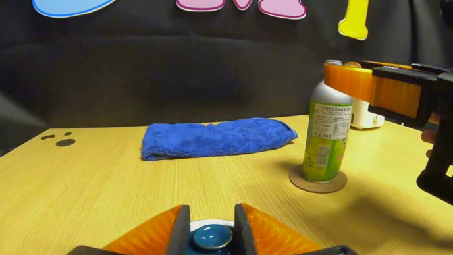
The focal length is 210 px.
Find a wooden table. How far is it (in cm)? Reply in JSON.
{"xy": [69, 186], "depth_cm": 26.0}
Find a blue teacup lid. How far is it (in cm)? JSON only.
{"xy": [213, 248], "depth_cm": 10.1}
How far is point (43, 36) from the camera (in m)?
0.39
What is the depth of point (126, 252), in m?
0.07
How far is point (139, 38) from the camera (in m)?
0.47
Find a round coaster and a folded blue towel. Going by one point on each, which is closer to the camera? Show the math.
Round coaster: at (317, 181), depth ≈ 26.8 cm
Folded blue towel: at (216, 138), depth ≈ 43.3 cm
Depths: 26.8 < 43.3
Closer: round coaster
